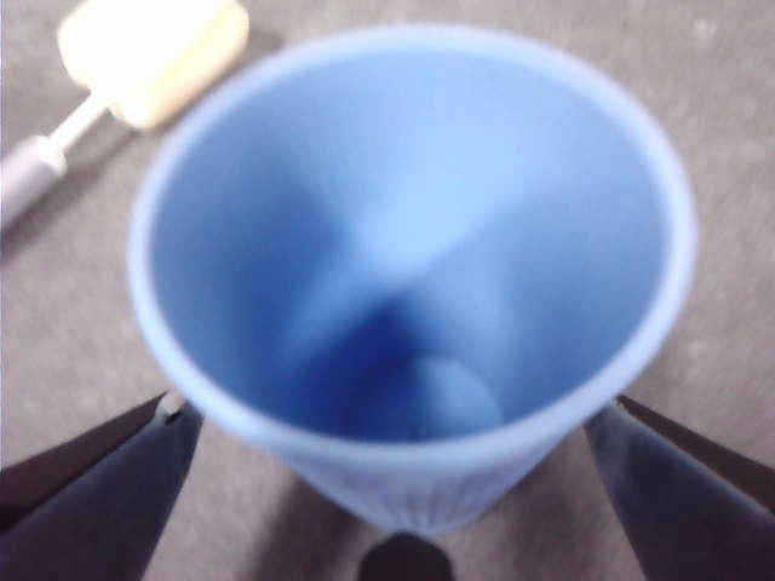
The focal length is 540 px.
Query: Would the cup take up more of the picture if it were relocated to the handle's position?
Result: no
Query: Should the camera pan right to bring the handle to the centre of the shot?
Result: no
Query: Shifting the cup which way, left or right in the camera view, would widen the horizontal gap between it and the handle?
Result: right
Query: If the handle and the cup swapped places, would the handle end up closer to the camera than it is now?
Result: yes
